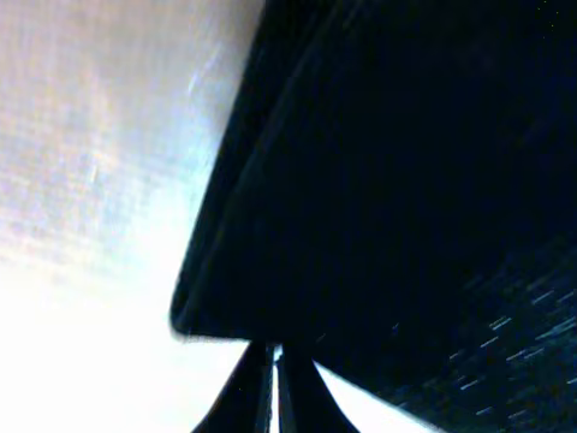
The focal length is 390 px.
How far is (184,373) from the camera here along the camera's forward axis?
10.8 cm

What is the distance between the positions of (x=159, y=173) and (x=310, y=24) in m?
0.041

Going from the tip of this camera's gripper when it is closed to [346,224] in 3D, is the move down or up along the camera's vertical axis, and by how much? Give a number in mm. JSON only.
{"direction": "up", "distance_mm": 32}

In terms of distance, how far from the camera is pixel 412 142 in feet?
0.230

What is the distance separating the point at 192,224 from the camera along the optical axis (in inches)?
3.27

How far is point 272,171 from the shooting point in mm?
73

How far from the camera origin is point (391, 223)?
79 mm

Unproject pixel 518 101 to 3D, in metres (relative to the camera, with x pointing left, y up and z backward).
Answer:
(-0.038, 0.019, -0.066)

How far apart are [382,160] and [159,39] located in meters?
0.045

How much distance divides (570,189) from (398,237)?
0.032 metres

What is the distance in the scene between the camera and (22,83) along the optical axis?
0.075 m

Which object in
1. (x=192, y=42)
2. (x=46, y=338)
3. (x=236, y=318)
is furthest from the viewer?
(x=46, y=338)

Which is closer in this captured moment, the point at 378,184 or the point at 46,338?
the point at 378,184

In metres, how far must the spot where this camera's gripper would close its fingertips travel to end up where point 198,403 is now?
0.035

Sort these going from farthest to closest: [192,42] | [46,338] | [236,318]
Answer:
[46,338], [236,318], [192,42]

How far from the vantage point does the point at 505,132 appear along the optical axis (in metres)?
0.069

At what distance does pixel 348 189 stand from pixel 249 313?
38 mm

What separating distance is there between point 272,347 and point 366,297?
0.025m

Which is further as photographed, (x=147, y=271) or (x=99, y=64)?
(x=147, y=271)

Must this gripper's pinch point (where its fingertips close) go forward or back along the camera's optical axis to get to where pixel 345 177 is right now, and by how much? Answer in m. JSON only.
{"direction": "back", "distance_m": 0.021}

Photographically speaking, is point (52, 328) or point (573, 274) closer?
point (573, 274)

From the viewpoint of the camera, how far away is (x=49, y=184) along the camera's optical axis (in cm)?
8.6

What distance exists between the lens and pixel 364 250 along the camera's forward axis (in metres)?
0.081

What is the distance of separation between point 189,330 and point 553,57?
0.301 ft

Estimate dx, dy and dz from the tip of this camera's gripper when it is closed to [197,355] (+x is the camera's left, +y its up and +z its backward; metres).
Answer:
(0.019, -0.003, -0.009)

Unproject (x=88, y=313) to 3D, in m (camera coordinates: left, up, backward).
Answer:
(0.055, -0.027, -0.104)

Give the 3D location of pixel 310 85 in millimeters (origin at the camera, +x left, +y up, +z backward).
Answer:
(-4, 22, -66)
